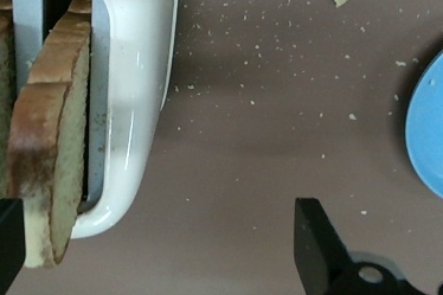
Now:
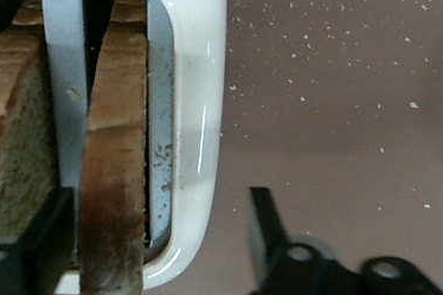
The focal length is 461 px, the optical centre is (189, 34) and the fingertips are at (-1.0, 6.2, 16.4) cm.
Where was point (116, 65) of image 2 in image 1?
[60, 41]
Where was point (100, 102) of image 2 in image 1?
[39, 64]
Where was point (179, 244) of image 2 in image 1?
[109, 198]
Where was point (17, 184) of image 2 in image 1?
out of view
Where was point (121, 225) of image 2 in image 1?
[38, 148]
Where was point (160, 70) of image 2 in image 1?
[100, 52]
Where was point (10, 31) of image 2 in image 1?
out of view
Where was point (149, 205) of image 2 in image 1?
[88, 164]
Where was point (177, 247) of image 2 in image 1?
[107, 200]
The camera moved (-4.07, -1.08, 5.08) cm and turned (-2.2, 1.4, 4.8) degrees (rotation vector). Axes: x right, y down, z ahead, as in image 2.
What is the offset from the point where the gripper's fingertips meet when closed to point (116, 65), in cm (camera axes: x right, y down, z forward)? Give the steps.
Match in image 1: (60, 41)
Lens distortion: small
Without the rotation = (60, 41) rotated by (2.2, -1.4, -4.8) degrees = (48, 35)
Shift in x = 48 - 116 = -68 px
Pixels from centre = 48 - 189 = -141 px
Depth = (focal length · move right - pixels from centre · move ahead) / shift = (461 · (-4.07) - (-141) · 5.08) / (-68) = (-1876.27 - (-716.28)) / (-68) = -1159.99 / (-68) = 17.1 cm
Right of the camera = (x - centre x) · depth / focal length = (116 - 189) · 17.1 / 461 = -2.7 cm
Down from the camera = (y - centre y) · depth / focal length = (65 - 34) · 17.1 / 461 = 1.1 cm
Offset = (right, down, depth) - fingertips = (-2.7, 1.1, 17.1) - (-1.0, 6.2, 16.4) = (-1.7, -5.1, 0.7) cm
Would the fingertips close on that exact spot? no
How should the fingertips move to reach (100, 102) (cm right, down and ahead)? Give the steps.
Match in image 1: (39, 64)
Lens distortion: small
Without the rotation = (39, 64) rotated by (2.2, -1.4, -4.8) degrees = (29, 59)
Shift in x = 29 - 100 = -71 px
Pixels from centre = 29 - 189 = -160 px
Depth = (focal length · move right - pixels from centre · move ahead) / shift = (461 · (-4.07) - (-160) · 5.08) / (-71) = (-1876.27 - (-812.8)) / (-71) = -1063.47 / (-71) = 15.0 cm
Right of the camera = (x - centre x) · depth / focal length = (100 - 189) · 15.0 / 461 = -2.9 cm
Down from the camera = (y - centre y) · depth / focal length = (102 - 34) · 15.0 / 461 = 2.2 cm
Offset = (right, down, depth) - fingertips = (-2.9, 2.2, 15.0) - (-1.0, 6.2, 16.4) = (-1.9, -4.0, -1.4) cm
Would the fingertips close on that exact spot? no
